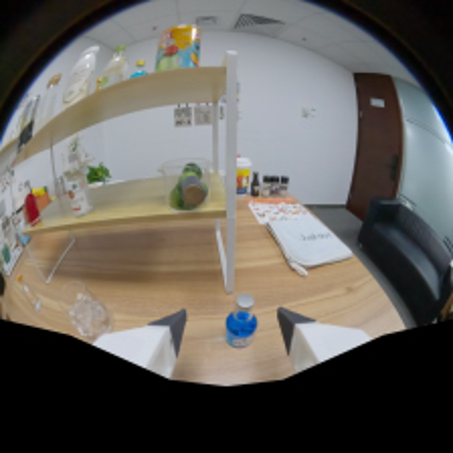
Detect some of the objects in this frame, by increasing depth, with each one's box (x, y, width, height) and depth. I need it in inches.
1. clear glass bowl: [158, 158, 54, 54]; 6.4 in
2. blue liquid bottle: [226, 293, 31, 55]; 7.2 in
3. green avocado: [182, 162, 20, 16]; 7.5 in
4. green avocado: [170, 186, 14, 24]; 8.0 in
5. clear glass bottle: [261, 176, 10, 22]; 26.7 in
6. clear glass bottle: [279, 176, 10, 20]; 26.9 in
7. green potted plant: [87, 162, 24, 24]; 44.6 in

